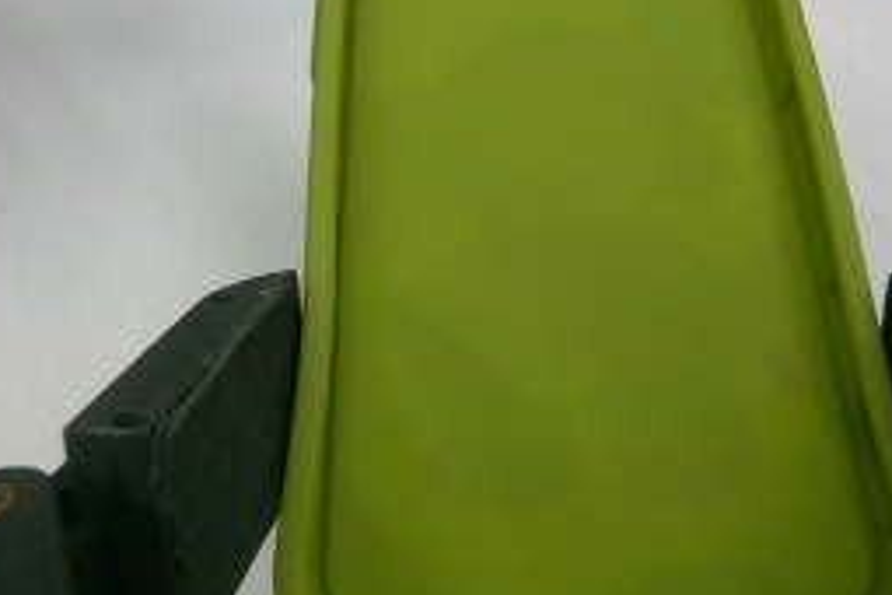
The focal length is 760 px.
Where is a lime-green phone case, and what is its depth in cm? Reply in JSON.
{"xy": [603, 502], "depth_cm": 8.2}
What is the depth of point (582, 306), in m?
0.091
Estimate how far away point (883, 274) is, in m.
0.217
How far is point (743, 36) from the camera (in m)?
0.114
